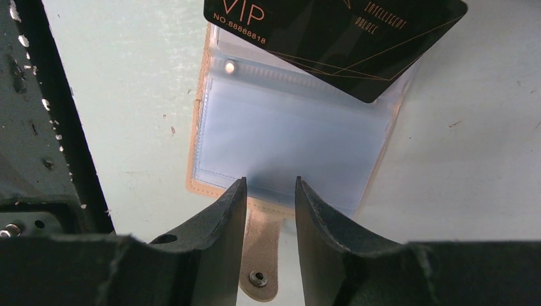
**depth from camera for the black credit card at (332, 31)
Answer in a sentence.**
In camera coordinates, the black credit card at (332, 31) has a depth of 10.4 centimeters.

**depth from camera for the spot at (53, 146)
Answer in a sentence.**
In camera coordinates, the spot at (53, 146) has a depth of 16.4 centimeters.

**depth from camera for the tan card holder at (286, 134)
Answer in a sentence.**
In camera coordinates, the tan card holder at (286, 134) has a depth of 14.5 centimeters.

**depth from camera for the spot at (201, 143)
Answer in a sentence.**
In camera coordinates, the spot at (201, 143) has a depth of 15.8 centimeters.

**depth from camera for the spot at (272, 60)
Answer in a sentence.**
In camera coordinates, the spot at (272, 60) has a depth of 13.4 centimeters.

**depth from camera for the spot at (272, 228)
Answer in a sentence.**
In camera coordinates, the spot at (272, 228) has a depth of 16.5 centimeters.

